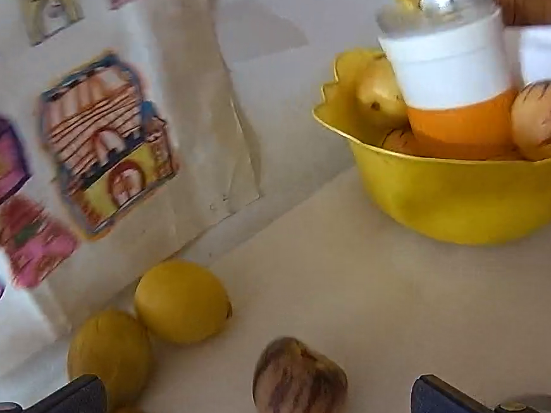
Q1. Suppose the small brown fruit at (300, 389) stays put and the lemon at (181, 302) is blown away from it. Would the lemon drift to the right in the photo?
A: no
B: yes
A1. A: no

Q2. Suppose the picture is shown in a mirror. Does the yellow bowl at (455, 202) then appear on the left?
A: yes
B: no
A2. A: yes

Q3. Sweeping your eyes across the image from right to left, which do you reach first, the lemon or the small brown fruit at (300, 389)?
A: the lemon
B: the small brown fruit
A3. B: the small brown fruit

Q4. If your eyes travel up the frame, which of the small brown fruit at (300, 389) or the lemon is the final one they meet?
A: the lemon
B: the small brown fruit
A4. A: the lemon

